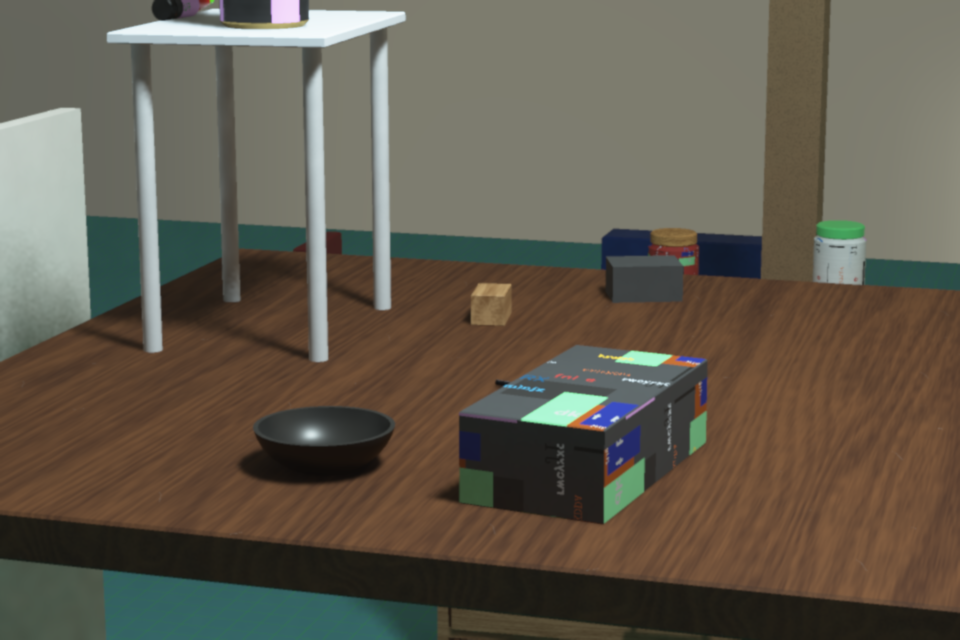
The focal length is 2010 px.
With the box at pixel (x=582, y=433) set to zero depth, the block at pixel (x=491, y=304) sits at 0.5 meters.
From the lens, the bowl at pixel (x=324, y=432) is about 1.3 meters away.
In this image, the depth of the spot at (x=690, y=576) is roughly 1.1 meters.
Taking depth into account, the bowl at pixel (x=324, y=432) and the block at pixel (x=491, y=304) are 0.4 meters apart.
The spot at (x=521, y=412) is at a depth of 1.2 meters.
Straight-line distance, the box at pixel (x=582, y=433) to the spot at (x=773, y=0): 1.9 meters.
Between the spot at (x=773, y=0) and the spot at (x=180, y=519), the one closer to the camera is the spot at (x=180, y=519).
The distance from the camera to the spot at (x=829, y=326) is 1.6 meters.
